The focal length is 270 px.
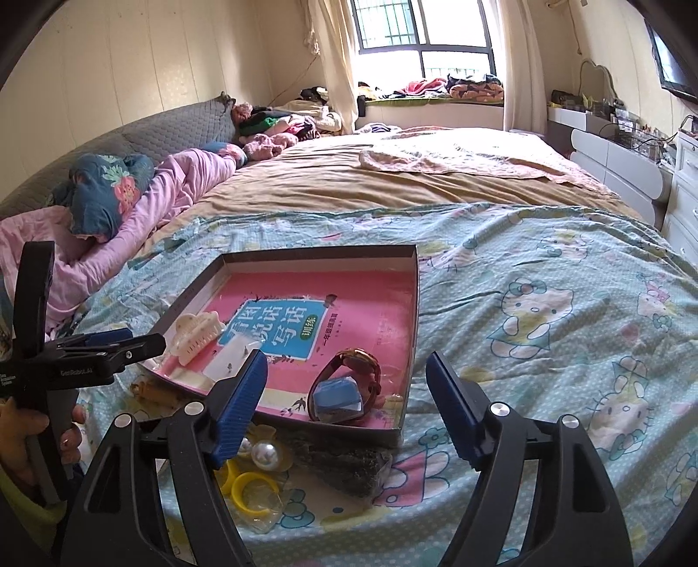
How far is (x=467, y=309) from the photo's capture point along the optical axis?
0.842 feet

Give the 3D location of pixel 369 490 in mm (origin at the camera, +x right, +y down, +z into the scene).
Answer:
(15, 136, 141)

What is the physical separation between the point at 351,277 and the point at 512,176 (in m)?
0.558

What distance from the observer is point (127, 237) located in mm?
594

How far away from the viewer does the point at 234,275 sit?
40.4 cm

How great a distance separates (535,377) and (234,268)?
0.423 metres

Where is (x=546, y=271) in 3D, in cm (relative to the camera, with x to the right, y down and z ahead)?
(25.6, -2.1, 27.2)

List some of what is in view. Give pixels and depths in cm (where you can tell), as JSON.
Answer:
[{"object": "clear bag", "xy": [229, 360]}, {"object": "shallow dark box", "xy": [408, 305], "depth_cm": 28.6}, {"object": "blue block", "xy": [345, 388], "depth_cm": 17.2}, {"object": "Hello Kitty sheet", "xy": [545, 314], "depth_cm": 22.3}]

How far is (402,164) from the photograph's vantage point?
71.8 cm

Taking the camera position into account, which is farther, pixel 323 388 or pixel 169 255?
pixel 169 255

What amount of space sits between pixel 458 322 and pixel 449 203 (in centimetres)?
29.3

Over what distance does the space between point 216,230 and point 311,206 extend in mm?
251

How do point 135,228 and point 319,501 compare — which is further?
point 135,228

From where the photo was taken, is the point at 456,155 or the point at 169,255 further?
the point at 456,155

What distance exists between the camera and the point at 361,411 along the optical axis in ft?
0.558

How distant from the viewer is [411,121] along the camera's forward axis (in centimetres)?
230.3

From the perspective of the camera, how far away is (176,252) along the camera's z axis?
22.07 inches

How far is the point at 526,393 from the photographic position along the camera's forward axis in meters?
0.170
